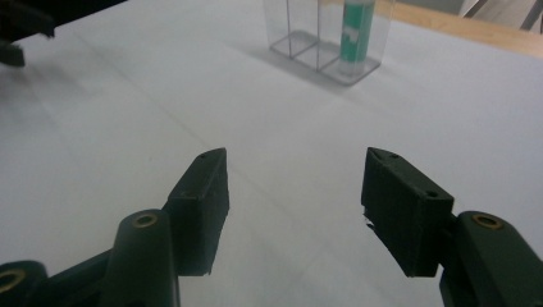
At what distance from the camera does the organiser at x=300, y=32 appear, in cm? Leave out the unit. Answer: 28.4
the depth at the point at x=365, y=85, in cm? Leave out the unit. Answer: 27.8
Can you tell me which is farther away, the point at x=18, y=152 or the point at x=87, y=67? Answer: point at x=87, y=67
Compute the depth of the tube at x=355, y=30 in camera coordinates. Answer in cm. Leave out the unit. Answer: 25.0
At what distance from the camera does the point at x=118, y=155 appear, in cm? Leave out the unit. Answer: 24.9
Distance of the point at x=351, y=209 from the lens, in cm? Leave out the unit. Answer: 19.0
Does the point at x=456, y=26 sit beyond the 20cm mark from the camera? Answer: Yes.
Report the depth value at the point at x=188, y=87. Answer in cm. Leave out the unit. Answer: 30.9
